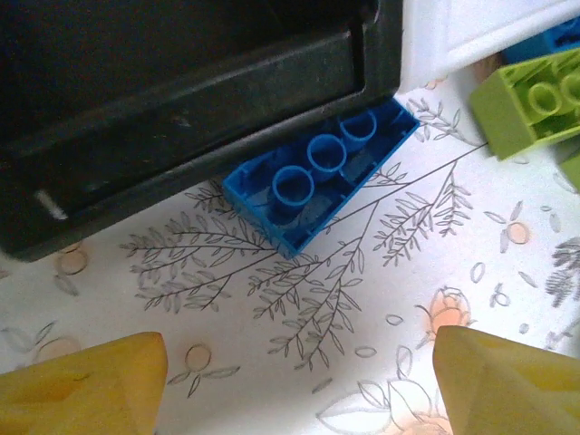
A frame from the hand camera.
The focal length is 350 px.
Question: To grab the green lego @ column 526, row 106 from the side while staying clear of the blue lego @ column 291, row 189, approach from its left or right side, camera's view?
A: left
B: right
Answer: B: right

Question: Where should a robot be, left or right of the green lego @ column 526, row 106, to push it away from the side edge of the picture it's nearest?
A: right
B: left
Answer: A: right

